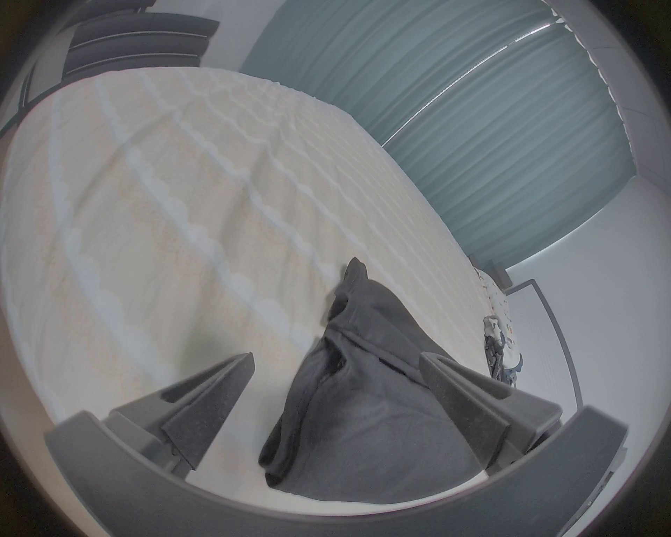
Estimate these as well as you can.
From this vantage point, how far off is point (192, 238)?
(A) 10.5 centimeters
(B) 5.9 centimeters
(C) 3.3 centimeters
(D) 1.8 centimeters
(A) 10.5 centimeters

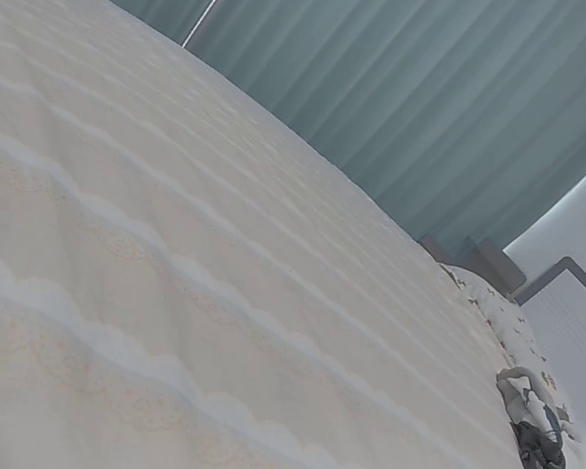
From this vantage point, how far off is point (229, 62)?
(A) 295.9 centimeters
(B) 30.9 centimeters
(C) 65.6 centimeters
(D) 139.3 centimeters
(D) 139.3 centimeters

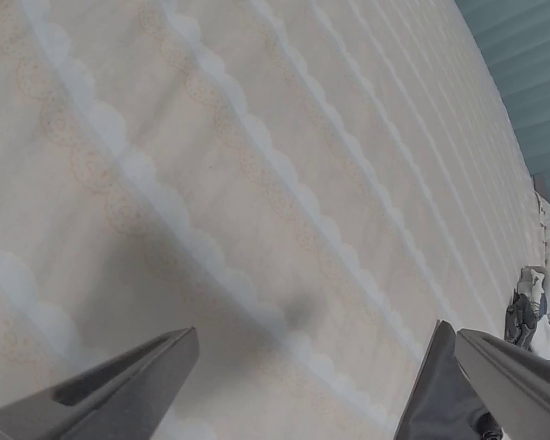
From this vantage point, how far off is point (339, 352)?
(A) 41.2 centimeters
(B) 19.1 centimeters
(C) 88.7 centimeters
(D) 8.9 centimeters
(B) 19.1 centimeters

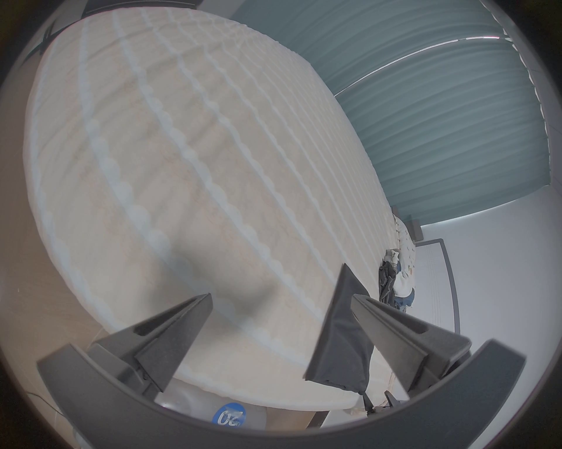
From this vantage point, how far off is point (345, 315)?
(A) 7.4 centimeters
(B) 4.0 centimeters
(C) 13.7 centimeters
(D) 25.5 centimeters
(D) 25.5 centimeters

